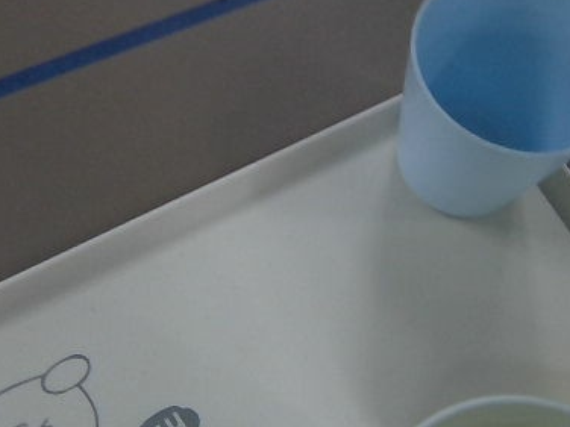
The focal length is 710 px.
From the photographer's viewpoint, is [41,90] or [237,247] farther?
[41,90]

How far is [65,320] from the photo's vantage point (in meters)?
0.287

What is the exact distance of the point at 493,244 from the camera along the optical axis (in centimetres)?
30.5

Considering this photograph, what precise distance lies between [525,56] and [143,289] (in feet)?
0.597

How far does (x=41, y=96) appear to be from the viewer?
0.324 metres

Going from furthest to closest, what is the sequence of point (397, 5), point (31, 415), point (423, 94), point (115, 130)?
point (397, 5)
point (115, 130)
point (31, 415)
point (423, 94)

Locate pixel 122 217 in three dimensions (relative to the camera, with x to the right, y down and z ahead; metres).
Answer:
(-0.070, 0.002, 0.305)

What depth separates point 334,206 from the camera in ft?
1.010

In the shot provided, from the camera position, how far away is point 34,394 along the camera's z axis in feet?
0.907

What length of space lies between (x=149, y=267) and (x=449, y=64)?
152mm

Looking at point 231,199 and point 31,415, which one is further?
point 231,199

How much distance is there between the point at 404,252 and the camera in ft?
0.991

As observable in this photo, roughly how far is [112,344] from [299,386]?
7.6 centimetres

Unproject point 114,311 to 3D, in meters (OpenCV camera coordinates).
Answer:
(-0.069, 0.039, 0.289)

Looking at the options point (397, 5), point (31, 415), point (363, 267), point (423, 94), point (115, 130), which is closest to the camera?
point (423, 94)

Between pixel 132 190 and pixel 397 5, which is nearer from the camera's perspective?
pixel 132 190

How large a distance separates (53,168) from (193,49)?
0.086m

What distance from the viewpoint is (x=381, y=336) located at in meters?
0.289

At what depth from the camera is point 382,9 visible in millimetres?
349

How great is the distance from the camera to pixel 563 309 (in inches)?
11.66

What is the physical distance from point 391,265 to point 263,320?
5.9 cm

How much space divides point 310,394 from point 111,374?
0.078 m

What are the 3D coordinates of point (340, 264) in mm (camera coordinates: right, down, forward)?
(23, 21, 299)
